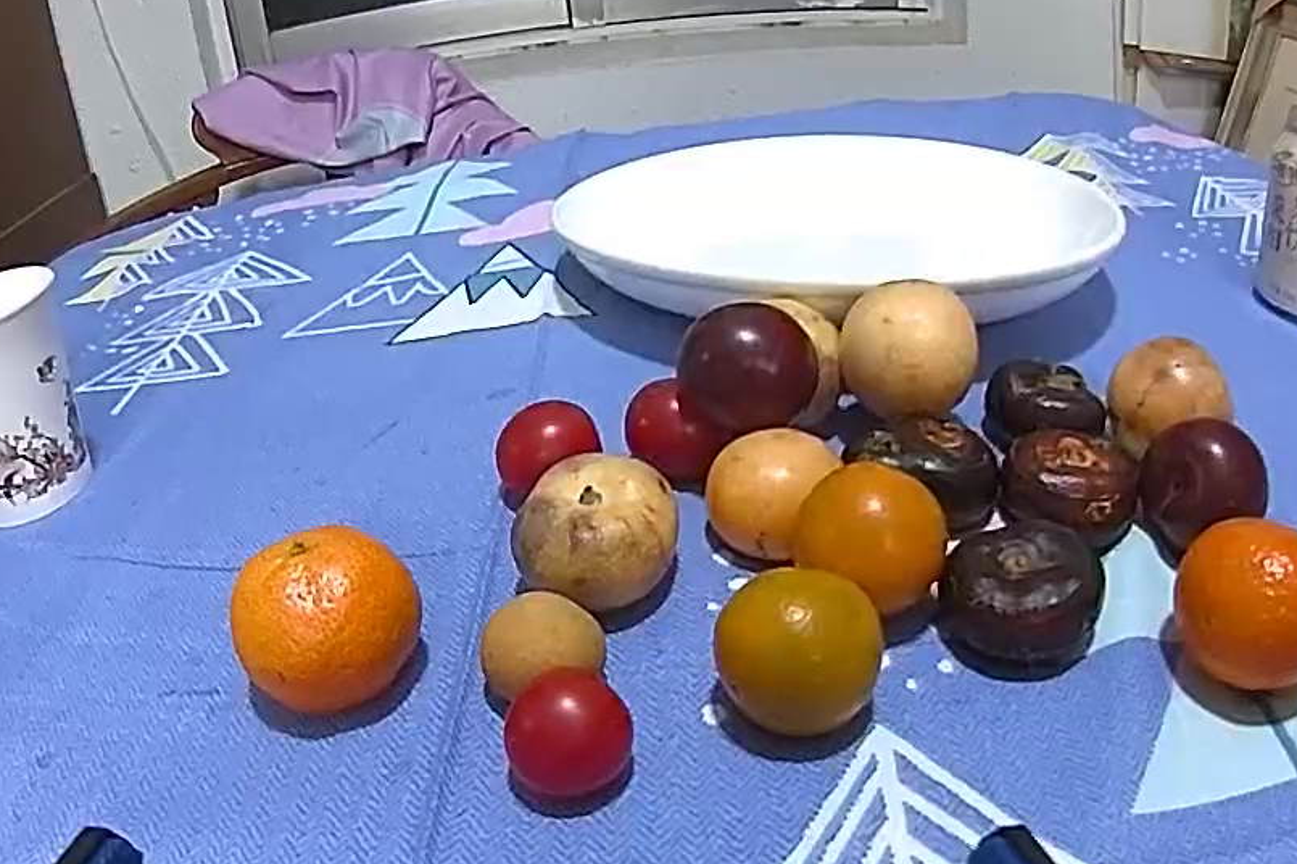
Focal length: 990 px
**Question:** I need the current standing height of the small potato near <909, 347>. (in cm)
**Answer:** It's 4.9 cm tall.

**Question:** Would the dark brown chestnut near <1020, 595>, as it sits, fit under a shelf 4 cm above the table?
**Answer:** yes

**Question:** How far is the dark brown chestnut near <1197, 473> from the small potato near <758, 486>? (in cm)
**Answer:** Roughly 12.4 cm.

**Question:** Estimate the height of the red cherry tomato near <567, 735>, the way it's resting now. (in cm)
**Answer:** I'd say 2.2 cm.

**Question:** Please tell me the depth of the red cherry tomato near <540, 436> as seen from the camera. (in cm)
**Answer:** 28.9 cm.

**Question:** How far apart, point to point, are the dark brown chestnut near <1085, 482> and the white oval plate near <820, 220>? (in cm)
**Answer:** I get 26.7 cm.

